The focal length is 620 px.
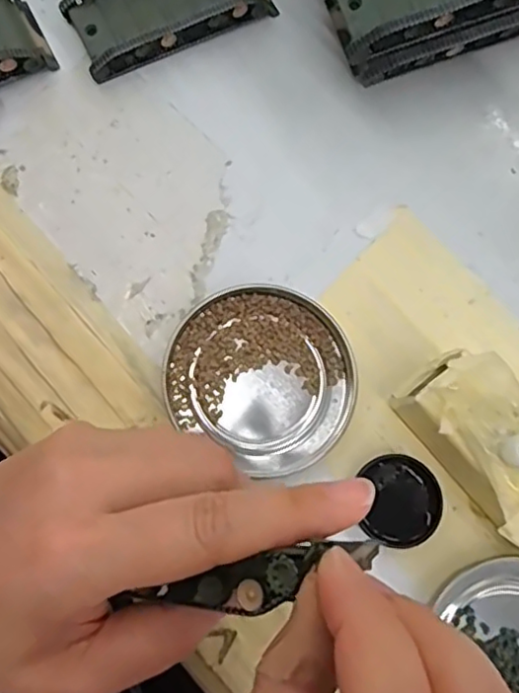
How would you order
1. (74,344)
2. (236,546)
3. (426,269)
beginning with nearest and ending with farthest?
(236,546) < (74,344) < (426,269)

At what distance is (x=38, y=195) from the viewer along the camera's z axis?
27.7 centimetres

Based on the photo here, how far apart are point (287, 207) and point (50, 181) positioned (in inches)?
4.37

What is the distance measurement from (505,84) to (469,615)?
9.65 inches

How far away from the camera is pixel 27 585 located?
0.16m

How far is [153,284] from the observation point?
27.5cm

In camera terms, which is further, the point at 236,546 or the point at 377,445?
the point at 377,445

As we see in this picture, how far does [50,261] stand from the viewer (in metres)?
0.27

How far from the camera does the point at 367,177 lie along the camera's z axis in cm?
29.4

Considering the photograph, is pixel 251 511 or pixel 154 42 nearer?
pixel 251 511

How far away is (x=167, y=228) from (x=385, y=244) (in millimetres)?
101

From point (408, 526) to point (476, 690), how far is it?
0.13 metres

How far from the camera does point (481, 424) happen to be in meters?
0.24

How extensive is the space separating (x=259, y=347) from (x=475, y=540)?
117mm

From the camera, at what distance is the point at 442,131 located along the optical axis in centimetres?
30.2

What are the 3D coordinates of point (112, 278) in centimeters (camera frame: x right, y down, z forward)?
(-6.6, -3.1, 27.4)

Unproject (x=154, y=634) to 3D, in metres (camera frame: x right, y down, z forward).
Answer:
(-0.032, 0.085, 0.191)

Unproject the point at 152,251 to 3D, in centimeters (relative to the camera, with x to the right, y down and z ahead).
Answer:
(-4.9, -4.4, 27.8)

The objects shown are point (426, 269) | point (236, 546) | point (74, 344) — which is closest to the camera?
point (236, 546)

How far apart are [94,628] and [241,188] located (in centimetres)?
19.1

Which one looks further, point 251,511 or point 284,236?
point 284,236

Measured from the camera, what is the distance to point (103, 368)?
0.27 metres

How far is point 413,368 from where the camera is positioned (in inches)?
10.98
